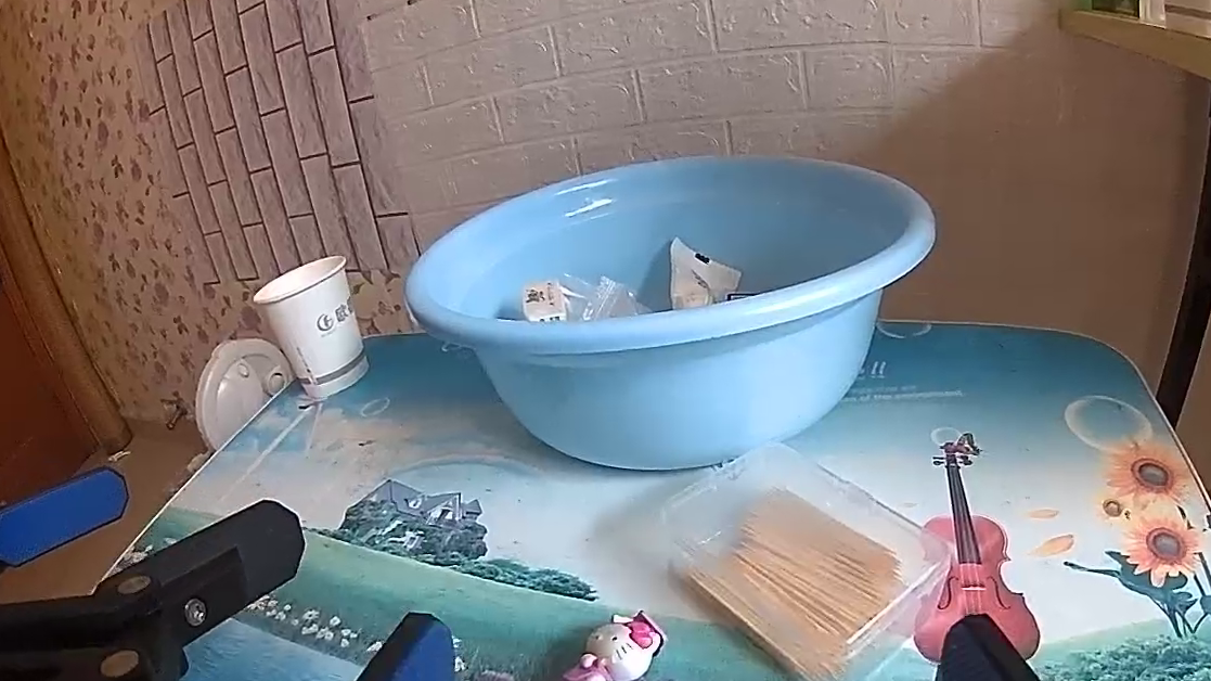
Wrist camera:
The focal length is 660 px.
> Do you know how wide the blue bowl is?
From the image, the width of the blue bowl is estimated at 0.161 m.
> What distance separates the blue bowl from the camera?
The depth at the blue bowl is 0.211 m.
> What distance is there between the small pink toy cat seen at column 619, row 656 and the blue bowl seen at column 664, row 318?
Measured in 3D, the distance from the small pink toy cat to the blue bowl is 0.108 m.
